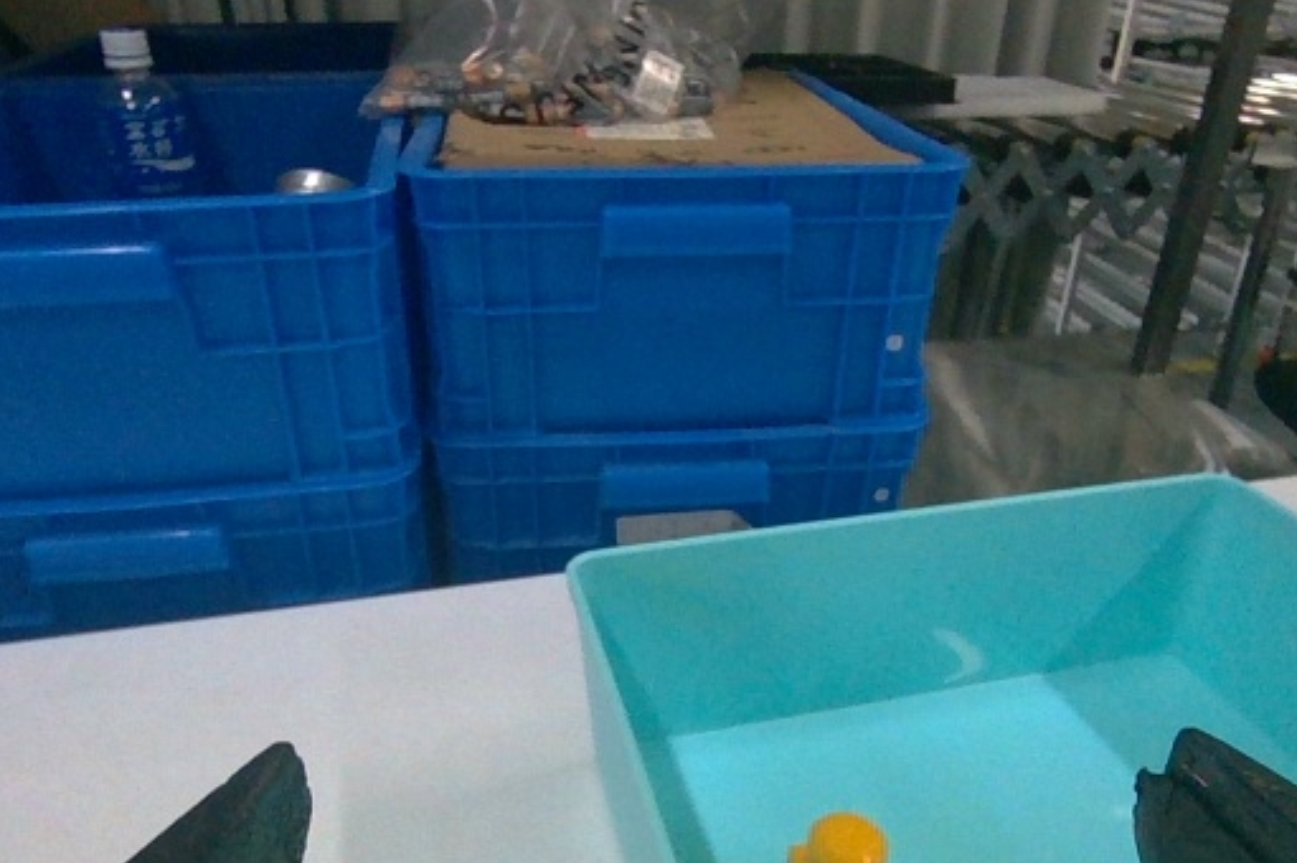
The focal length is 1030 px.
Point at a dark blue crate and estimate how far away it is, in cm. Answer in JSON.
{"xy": [531, 501], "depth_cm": 64.5}
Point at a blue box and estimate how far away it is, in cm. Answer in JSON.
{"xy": [701, 295], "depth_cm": 59.4}
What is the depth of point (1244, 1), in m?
1.255
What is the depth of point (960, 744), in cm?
46.3
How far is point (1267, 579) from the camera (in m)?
0.455
